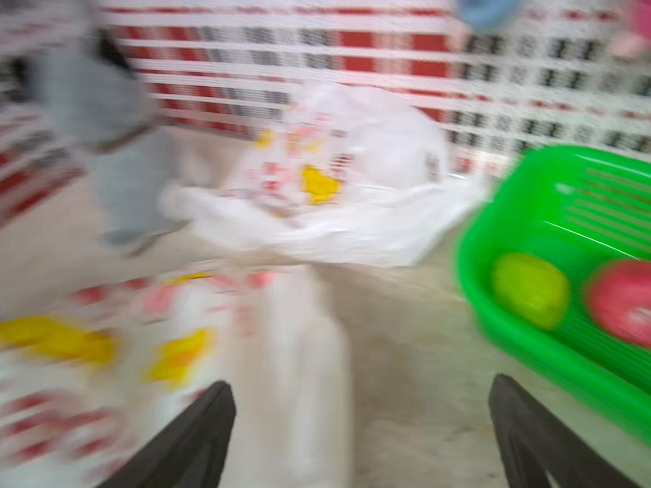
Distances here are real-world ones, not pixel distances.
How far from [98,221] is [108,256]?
0.101 metres

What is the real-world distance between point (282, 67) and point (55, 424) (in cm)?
52.5

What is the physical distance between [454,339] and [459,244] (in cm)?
10.4

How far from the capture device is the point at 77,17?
0.598m

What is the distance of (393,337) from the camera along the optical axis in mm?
309

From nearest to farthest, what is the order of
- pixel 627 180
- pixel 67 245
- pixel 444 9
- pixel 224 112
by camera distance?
1. pixel 627 180
2. pixel 444 9
3. pixel 67 245
4. pixel 224 112

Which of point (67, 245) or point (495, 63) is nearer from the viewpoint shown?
point (495, 63)

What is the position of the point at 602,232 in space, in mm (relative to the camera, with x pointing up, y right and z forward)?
(13, 349, 321)

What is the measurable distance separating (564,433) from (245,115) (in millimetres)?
689

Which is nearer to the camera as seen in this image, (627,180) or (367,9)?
(627,180)

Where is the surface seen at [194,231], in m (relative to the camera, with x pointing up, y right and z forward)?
(0.018, -0.198, 0.465)

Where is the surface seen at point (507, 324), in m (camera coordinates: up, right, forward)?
(-0.057, 0.138, 0.203)

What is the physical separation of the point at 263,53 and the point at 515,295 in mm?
535

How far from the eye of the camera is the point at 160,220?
0.445 m

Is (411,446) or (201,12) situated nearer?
(411,446)

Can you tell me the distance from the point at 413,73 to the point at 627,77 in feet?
0.887

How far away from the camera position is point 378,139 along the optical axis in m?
0.395

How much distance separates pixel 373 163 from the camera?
400mm

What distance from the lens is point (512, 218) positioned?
0.323 m

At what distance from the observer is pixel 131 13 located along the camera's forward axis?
23.12 inches

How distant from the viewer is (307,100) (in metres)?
0.468

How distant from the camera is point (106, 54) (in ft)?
1.231

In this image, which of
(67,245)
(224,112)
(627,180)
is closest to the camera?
(627,180)
